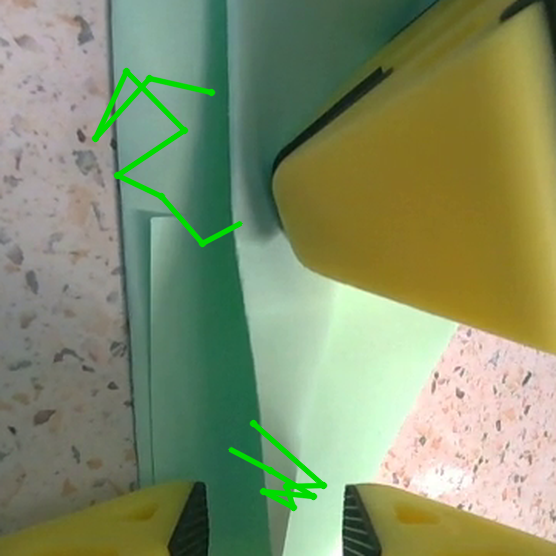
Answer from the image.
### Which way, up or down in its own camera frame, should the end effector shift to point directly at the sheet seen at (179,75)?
up

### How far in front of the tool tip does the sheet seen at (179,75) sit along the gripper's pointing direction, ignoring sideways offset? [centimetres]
roughly 2.9 centimeters

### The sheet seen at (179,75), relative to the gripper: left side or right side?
left

